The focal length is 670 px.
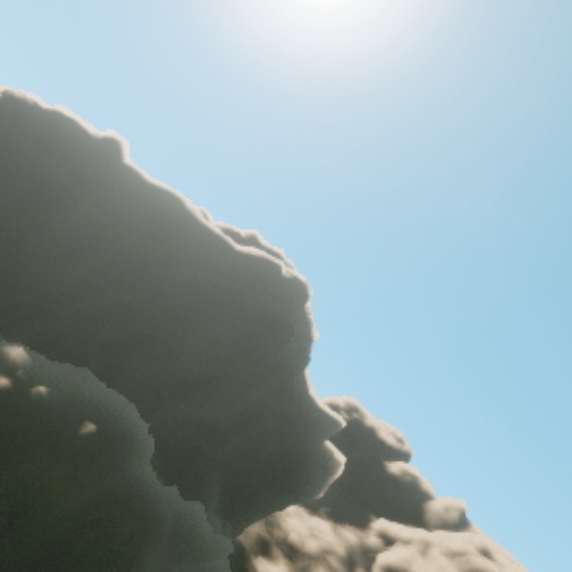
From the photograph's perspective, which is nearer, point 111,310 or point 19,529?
point 19,529

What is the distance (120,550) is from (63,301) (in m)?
21.9

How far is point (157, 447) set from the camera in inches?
2094

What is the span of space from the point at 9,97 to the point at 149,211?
48.8 feet

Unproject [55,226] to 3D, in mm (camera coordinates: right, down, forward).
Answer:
(-17476, -5002, 52936)

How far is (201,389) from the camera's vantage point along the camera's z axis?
55.2 m

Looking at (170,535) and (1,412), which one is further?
(170,535)

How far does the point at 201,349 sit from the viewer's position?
54.4m

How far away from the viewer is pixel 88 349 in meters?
49.1

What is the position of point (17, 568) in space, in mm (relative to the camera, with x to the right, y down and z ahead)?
(-10451, 10767, 30155)

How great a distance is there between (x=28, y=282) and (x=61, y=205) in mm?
6485

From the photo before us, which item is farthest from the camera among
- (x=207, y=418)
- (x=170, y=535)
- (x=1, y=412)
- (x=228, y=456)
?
(x=228, y=456)

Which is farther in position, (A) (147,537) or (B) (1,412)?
(A) (147,537)

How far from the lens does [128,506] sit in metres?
33.3

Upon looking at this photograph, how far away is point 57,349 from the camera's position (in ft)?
161

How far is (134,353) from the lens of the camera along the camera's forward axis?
162ft

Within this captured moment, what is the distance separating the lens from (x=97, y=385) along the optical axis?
37.5 m

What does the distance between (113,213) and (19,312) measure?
389 inches

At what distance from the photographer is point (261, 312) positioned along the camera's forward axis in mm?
57854

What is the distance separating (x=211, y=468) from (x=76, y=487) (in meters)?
24.9

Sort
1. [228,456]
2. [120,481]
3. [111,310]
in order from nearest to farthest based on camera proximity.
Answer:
1. [120,481]
2. [111,310]
3. [228,456]

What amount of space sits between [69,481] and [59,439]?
212 centimetres

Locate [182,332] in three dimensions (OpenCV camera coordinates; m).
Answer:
(-7.52, 3.01, 52.27)
